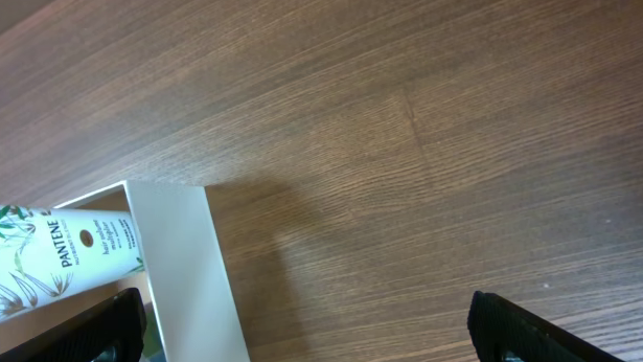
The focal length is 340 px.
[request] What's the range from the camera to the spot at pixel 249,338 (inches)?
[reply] About 12.9 in from the camera.
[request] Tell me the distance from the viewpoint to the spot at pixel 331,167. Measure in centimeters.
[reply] It's roughly 31.8 cm from the lens.
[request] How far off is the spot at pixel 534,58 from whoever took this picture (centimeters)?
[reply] About 28.3 cm.
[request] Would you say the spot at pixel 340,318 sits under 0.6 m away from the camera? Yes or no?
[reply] Yes
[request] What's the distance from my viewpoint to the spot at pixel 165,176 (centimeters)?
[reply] Roughly 36.1 cm from the viewpoint.
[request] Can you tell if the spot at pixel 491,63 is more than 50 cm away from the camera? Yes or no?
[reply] No
